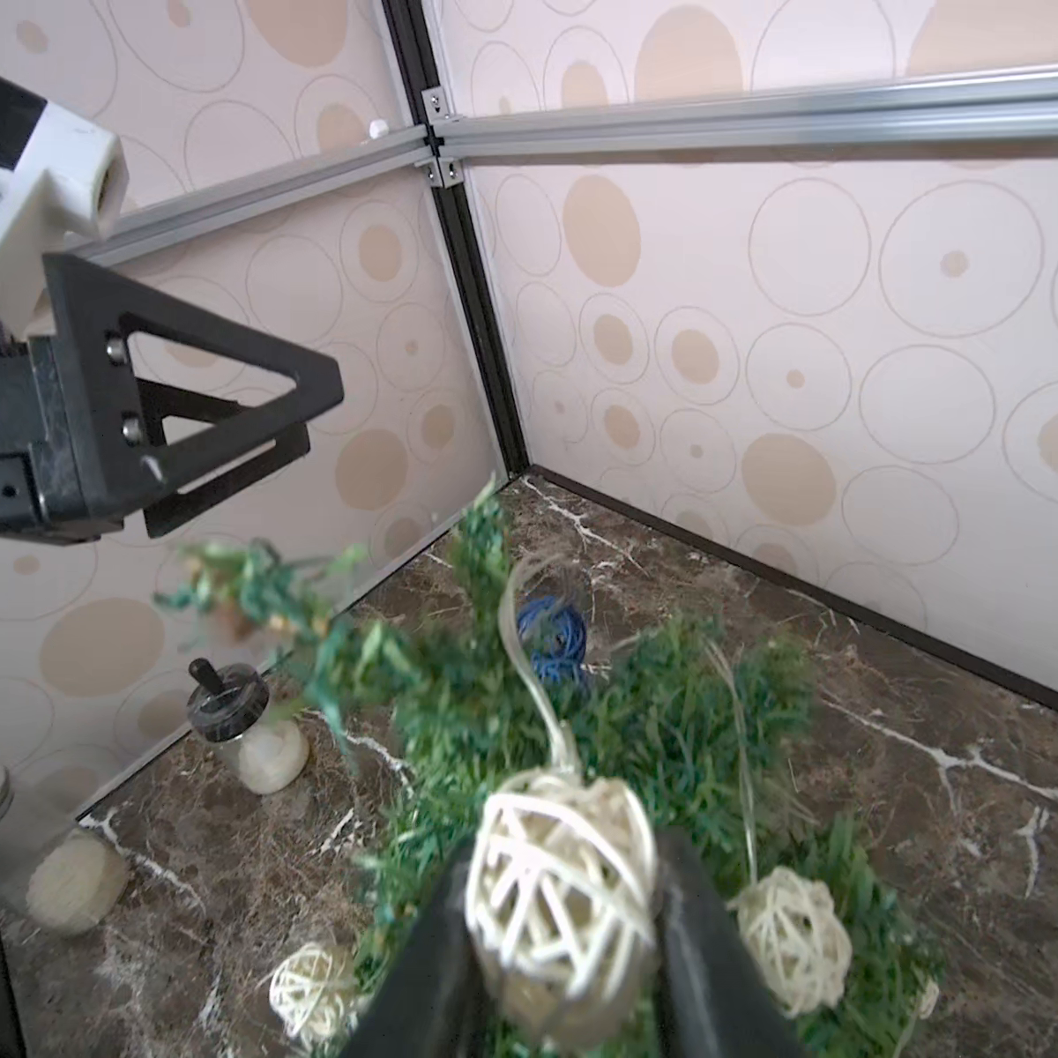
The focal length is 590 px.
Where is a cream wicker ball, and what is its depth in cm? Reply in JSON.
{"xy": [563, 872], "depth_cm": 7.3}
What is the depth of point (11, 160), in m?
0.192
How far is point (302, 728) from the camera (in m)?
0.614
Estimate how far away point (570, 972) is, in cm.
7.0
